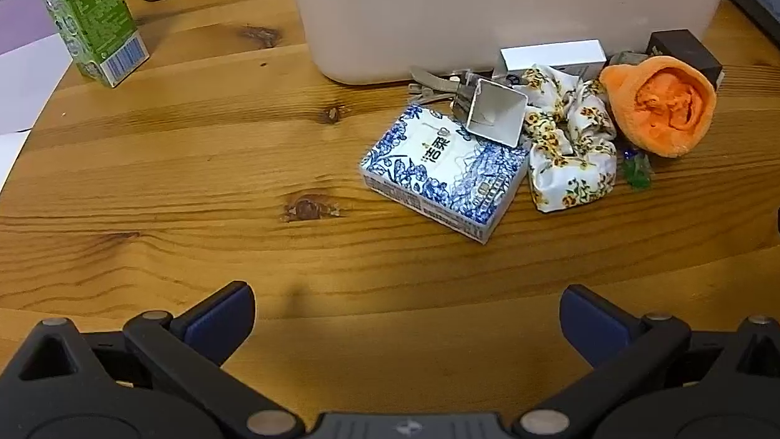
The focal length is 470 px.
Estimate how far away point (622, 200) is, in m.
0.213
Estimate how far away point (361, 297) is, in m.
0.189
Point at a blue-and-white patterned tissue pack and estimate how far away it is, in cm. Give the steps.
Pixel: (446, 177)
Endpoints: (421, 214), (463, 128)
Size in the image = √((463 − 421)² + (214 − 128)²) = 96 px
True size ≈ 4.4 cm
Depth = focal length × true size / size in the image = 470 × 4.4 / 96 = 21.5 cm
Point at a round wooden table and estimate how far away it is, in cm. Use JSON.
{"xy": [159, 168], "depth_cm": 24.2}
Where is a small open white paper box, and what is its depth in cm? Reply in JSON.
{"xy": [494, 113], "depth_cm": 19.7}
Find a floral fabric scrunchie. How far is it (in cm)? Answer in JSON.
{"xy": [571, 155], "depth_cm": 21.5}
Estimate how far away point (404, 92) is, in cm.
26.7
